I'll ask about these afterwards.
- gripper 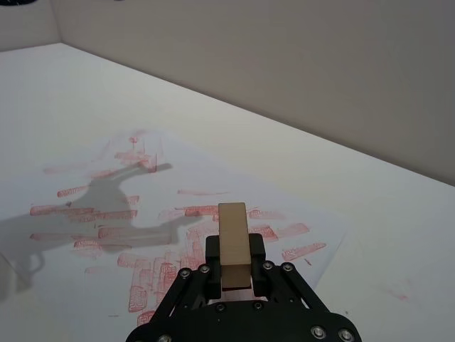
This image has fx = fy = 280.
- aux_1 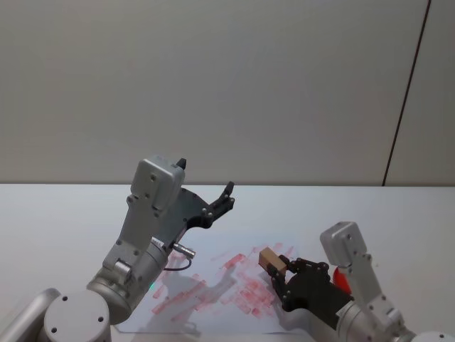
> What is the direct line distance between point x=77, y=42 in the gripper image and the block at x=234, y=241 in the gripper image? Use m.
roughly 0.689 m
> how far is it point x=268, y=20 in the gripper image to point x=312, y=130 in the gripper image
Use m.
Roughly 0.164 m.
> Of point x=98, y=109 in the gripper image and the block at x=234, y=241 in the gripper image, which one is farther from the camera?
I think point x=98, y=109 in the gripper image.
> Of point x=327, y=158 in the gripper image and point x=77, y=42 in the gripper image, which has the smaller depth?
Closer: point x=327, y=158 in the gripper image
